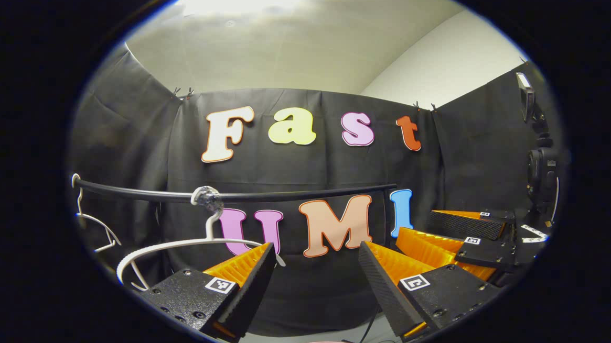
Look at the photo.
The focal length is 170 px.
The white ceiling at (274, 44) lies at roughly 1.55 m from the camera.
Of the black rail at (296, 194) and the point at (197, 200), the camera is farther from the black rail at (296, 194).
Measured from the camera, the farther of the point at (389, 120) and the point at (221, 107) is the point at (389, 120).
The picture puts the point at (400, 217) at a depth of 0.73 m.
The camera's distance to the point at (421, 220) comes out to 0.67 m.
Along the camera's viewing axis, the point at (289, 220) is 0.67 m out.
The point at (278, 142) has a depth from the camera of 0.75 m.
A straight line from the white ceiling at (274, 44) to the point at (421, 220) would be 2.54 m long.
